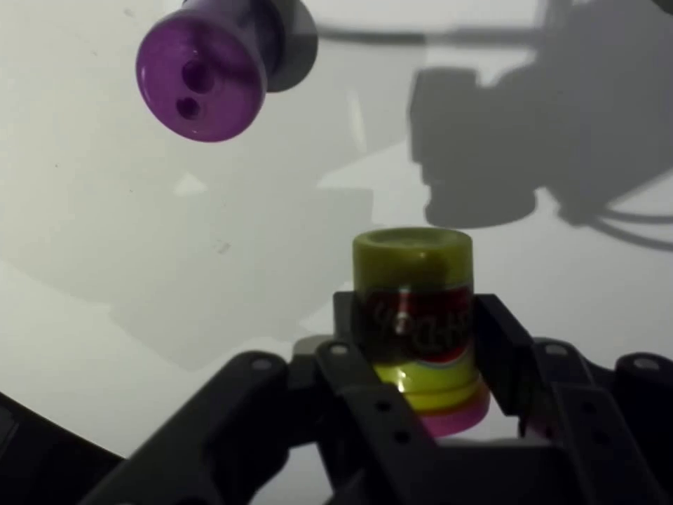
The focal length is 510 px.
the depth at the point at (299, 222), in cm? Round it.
Roughly 29cm.
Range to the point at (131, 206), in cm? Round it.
29cm or so.
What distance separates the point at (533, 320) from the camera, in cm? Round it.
It's roughly 32cm from the lens.
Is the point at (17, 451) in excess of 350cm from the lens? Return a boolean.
false
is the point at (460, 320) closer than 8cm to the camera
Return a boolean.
false
